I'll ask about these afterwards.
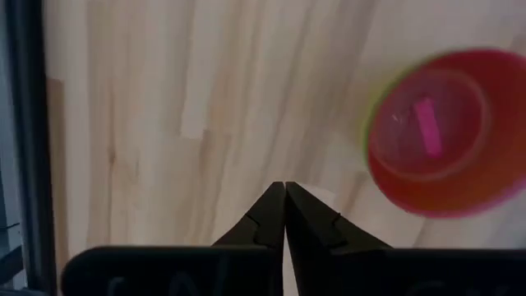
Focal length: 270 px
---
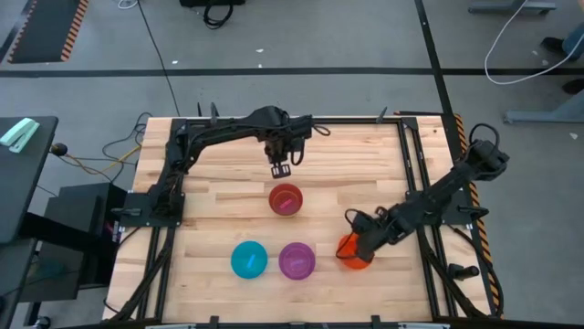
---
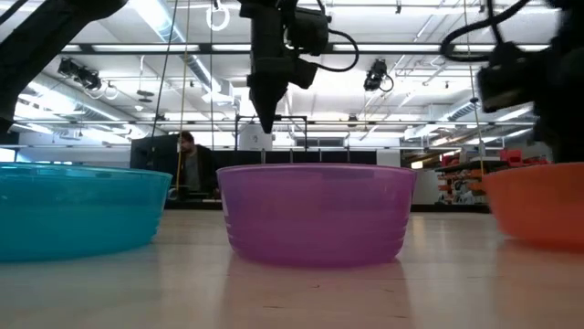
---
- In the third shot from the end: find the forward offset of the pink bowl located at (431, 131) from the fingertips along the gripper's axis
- 12.4cm
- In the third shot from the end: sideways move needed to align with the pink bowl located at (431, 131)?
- right 13.4cm
